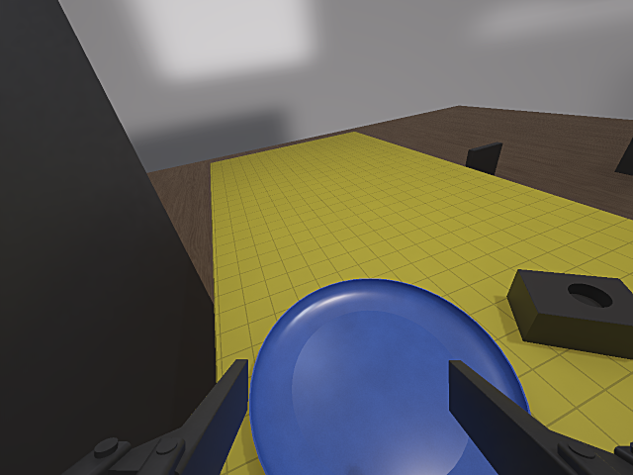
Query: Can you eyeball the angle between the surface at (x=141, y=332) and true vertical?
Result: 0 degrees.
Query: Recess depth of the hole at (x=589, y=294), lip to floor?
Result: 1.3 centimetres.
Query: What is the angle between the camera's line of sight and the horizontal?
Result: 33 degrees.
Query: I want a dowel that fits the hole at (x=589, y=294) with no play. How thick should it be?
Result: 2.7 centimetres.
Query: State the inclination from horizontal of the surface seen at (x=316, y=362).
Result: 0 degrees.
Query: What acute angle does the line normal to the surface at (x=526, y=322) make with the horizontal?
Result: 0 degrees.
